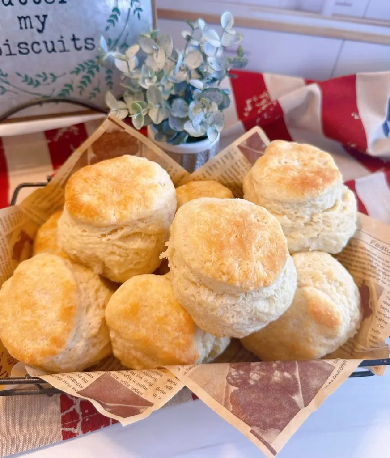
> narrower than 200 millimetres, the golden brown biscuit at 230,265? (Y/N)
Y
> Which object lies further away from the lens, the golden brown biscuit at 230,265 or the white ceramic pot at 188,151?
the white ceramic pot
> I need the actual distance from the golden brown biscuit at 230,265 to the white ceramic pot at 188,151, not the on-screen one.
138 millimetres
